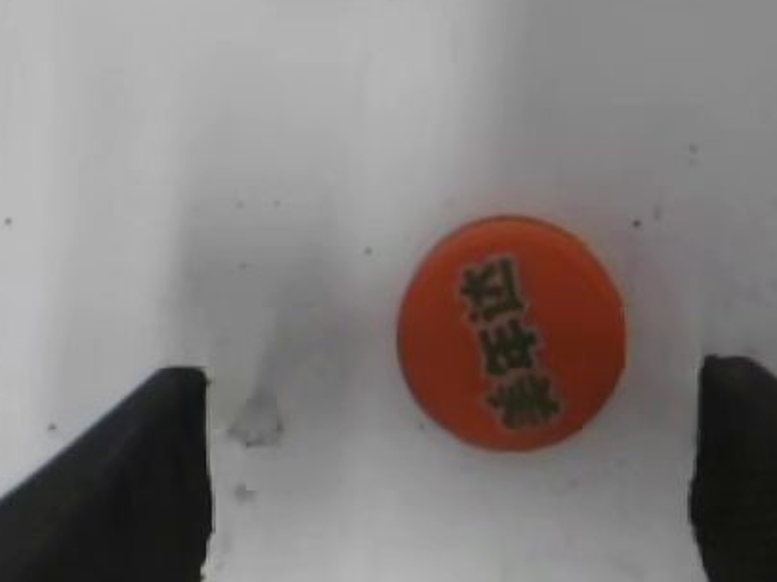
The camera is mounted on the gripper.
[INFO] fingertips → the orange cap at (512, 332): 2.0 cm.
